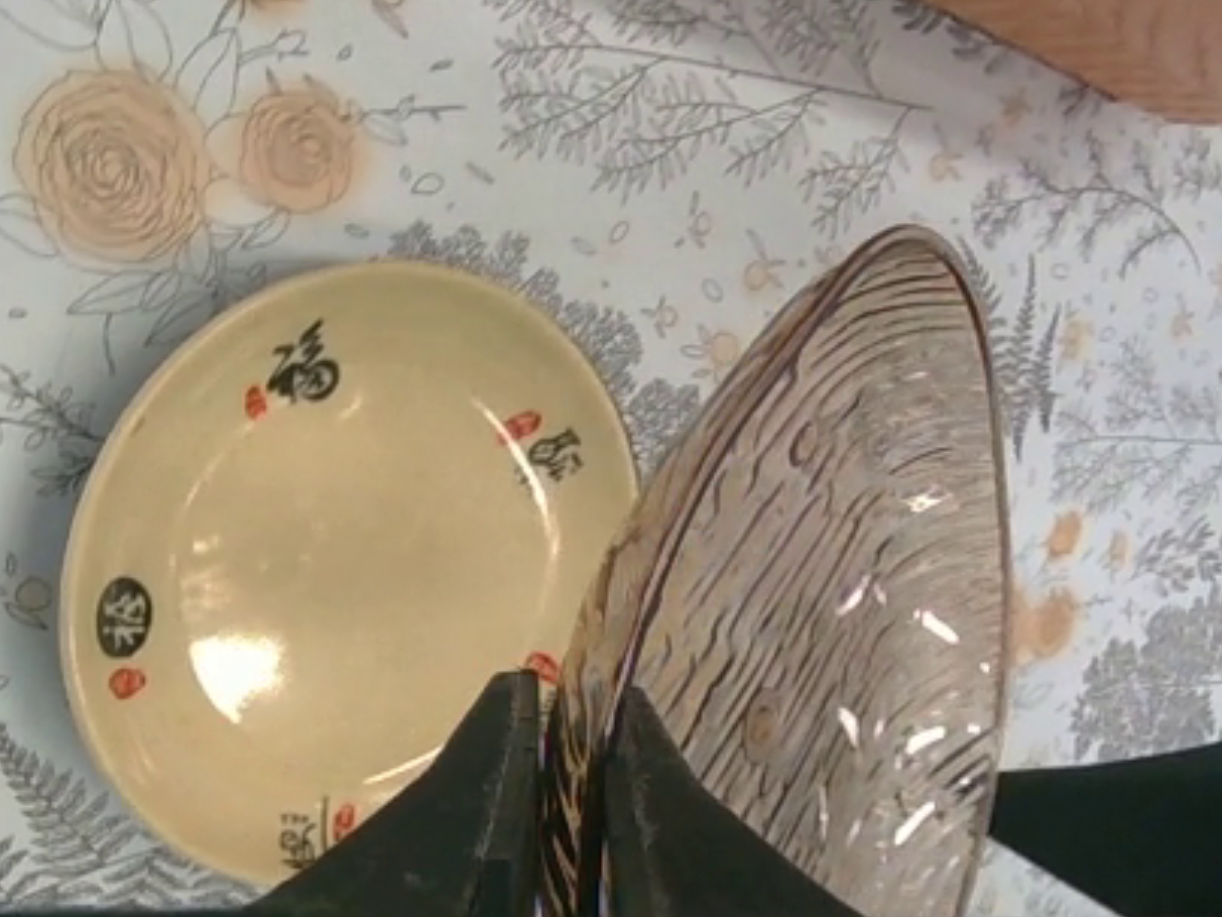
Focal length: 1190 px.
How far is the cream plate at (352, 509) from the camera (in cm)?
27.6
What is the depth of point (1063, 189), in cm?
43.5
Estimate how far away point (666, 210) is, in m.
0.332
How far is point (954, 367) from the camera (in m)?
0.192
